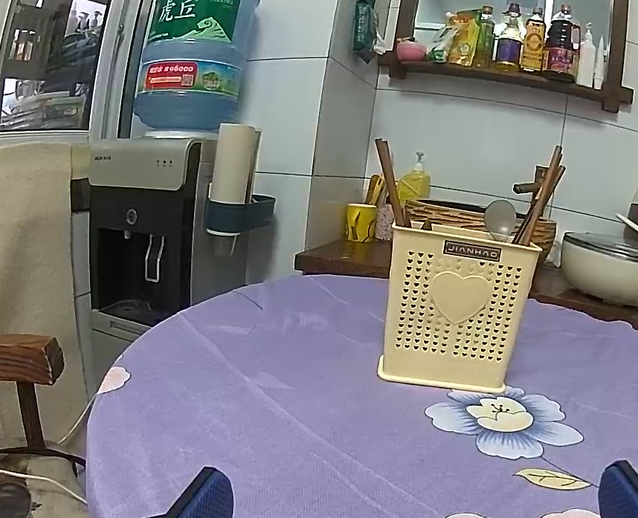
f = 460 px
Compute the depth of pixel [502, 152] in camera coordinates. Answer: The camera is 128.2 centimetres from pixel [502, 152].
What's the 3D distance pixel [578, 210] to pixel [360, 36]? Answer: Around 81.6 centimetres.
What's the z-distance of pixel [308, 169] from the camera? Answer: 110.0 centimetres, roughly.
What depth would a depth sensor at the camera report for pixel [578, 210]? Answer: Somewhere near 121.4 centimetres.
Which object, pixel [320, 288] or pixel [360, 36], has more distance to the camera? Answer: It's pixel [360, 36].
